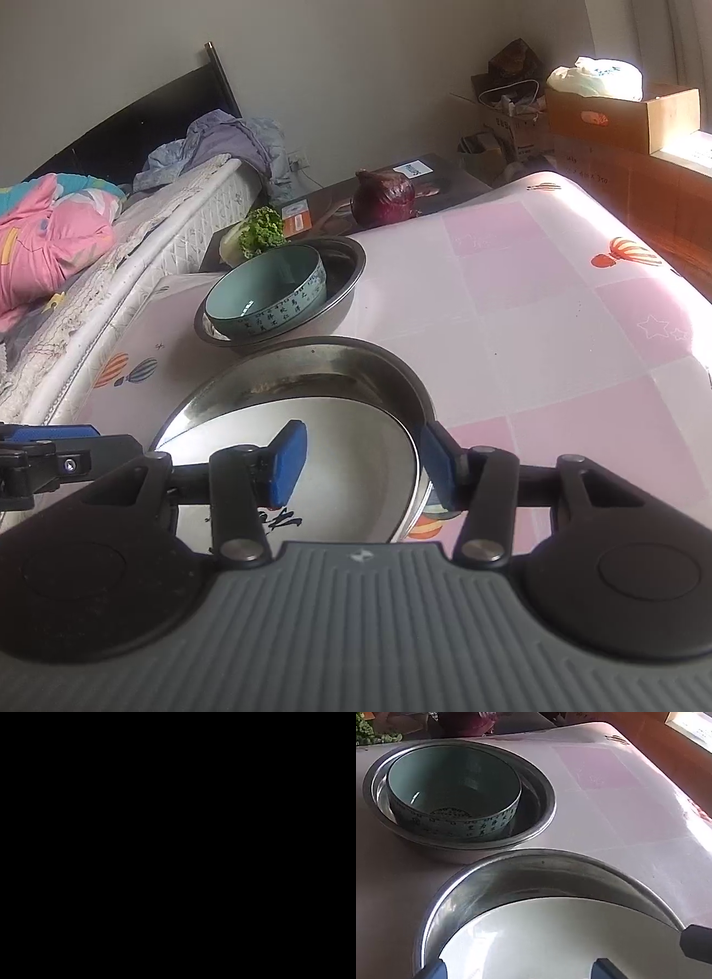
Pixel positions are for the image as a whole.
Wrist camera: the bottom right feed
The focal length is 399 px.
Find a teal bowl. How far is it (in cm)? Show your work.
Pixel: (455, 799)
Edges: (386, 781), (518, 799)
Size in the image = sqrt((518 - 386)^2 + (799 - 781)^2) = 133 px
Actual size: about 11.3 cm
Distance = focal length * actual size / size in the image = 399 * 11.3 / 133 = 33.9 cm
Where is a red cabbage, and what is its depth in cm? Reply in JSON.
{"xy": [471, 713], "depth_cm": 55.2}
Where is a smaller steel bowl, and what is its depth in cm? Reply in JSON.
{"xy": [537, 788], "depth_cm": 36.3}
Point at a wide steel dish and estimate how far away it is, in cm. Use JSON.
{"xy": [463, 892], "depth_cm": 26.9}
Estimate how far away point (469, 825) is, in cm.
29.2
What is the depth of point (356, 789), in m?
0.379
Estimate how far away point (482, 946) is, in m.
0.254
